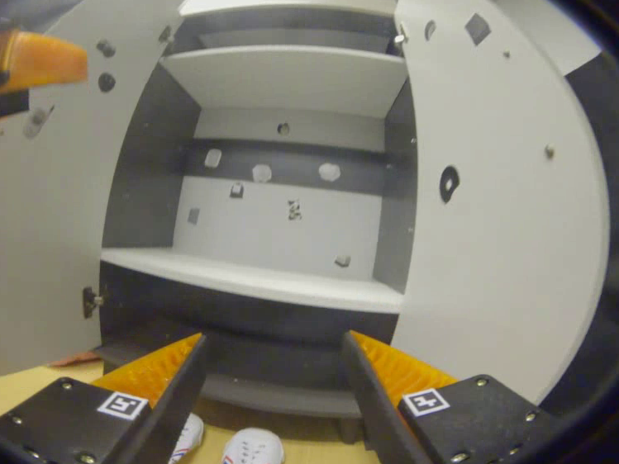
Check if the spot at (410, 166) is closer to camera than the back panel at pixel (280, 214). Yep
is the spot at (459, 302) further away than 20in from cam Nope
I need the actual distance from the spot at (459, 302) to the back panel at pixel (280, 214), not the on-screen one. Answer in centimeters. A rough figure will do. 49cm
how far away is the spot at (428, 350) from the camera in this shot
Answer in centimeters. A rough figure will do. 22cm
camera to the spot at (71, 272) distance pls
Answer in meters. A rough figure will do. 0.27m
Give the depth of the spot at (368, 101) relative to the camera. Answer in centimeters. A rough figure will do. 54cm
